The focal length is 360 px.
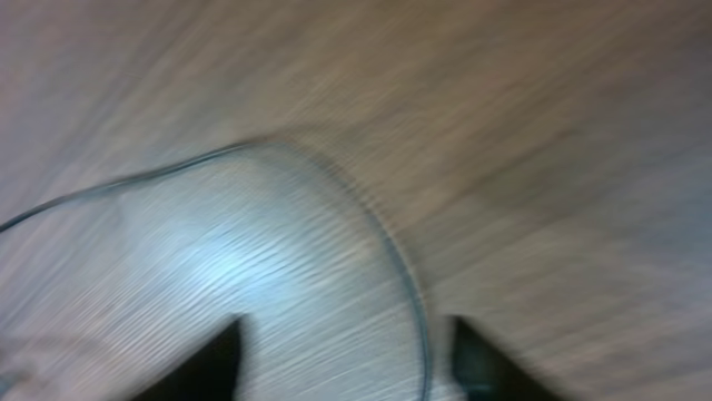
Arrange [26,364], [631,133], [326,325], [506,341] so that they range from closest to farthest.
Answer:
[631,133] < [506,341] < [326,325] < [26,364]

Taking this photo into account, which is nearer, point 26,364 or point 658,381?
point 658,381

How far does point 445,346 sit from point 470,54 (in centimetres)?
12.7

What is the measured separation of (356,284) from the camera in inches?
6.81

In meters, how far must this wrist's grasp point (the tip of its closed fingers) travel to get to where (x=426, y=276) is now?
0.075

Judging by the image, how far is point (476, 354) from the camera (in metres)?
0.073

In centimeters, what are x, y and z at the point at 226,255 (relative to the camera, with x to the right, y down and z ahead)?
(-6.8, 3.0, 19.3)

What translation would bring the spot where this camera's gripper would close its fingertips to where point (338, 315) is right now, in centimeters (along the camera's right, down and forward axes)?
(-0.7, 2.2, 8.4)

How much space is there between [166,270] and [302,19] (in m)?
0.155

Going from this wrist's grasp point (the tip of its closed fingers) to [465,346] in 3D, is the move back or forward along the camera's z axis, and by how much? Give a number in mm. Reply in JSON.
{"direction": "back", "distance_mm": 20}

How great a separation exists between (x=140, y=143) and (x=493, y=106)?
0.184 meters

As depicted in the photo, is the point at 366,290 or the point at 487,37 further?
the point at 366,290

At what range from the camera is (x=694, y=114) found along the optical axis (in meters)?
0.125

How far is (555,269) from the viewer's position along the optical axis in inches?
5.74

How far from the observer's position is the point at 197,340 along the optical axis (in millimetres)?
208

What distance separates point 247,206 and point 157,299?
8.8 centimetres

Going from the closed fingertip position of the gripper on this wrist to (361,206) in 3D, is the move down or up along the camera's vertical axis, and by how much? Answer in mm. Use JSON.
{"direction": "up", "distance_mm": 32}

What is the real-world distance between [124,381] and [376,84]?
9.59 inches

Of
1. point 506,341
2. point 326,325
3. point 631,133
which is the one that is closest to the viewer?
point 631,133

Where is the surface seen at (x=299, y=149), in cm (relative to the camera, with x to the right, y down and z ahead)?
(-2.5, -2.4, 17.2)

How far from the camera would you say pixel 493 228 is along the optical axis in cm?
15.1

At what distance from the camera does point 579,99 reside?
0.135 metres

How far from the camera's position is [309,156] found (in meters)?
0.171

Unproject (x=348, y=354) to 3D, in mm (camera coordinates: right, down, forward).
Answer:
(-2, 77, 180)

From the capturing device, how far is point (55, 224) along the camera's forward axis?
231 mm

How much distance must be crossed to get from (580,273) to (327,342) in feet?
0.390

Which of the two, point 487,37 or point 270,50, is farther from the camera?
point 270,50
